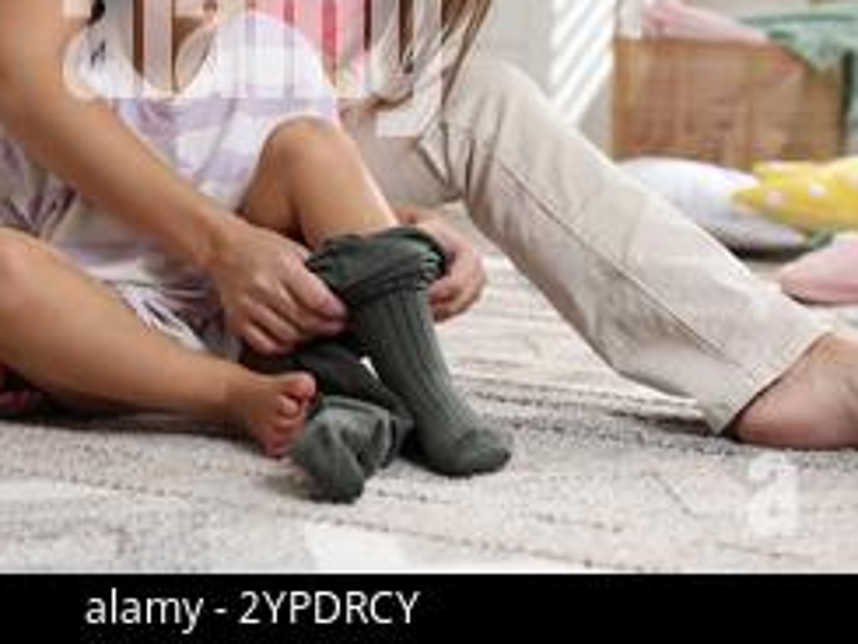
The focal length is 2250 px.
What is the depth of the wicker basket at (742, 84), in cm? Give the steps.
Edge pixels: (609, 88), (847, 88)
Physical size ≈ 35.4 cm
Apparent size = 847 - 609 = 238 px
Distance = focal length × physical size / apparent size = 2250 × 35.4 / 238 = 334.7 cm
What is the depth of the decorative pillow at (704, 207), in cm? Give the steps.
Edge pixels: (620, 163), (808, 247)
Physical size ≈ 26.8 cm
Apparent size = √((808 - 620)² + (247 - 163)²) = 206 px
Distance = focal length × physical size / apparent size = 2250 × 26.8 / 206 = 292.7 cm
